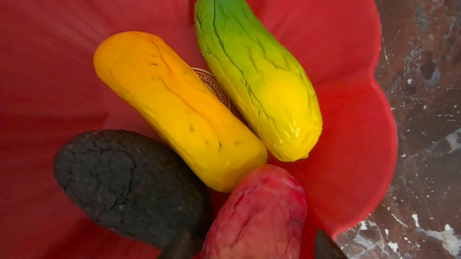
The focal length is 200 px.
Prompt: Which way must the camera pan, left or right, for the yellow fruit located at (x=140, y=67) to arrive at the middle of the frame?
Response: Left

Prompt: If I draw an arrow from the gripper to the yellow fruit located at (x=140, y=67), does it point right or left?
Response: Left

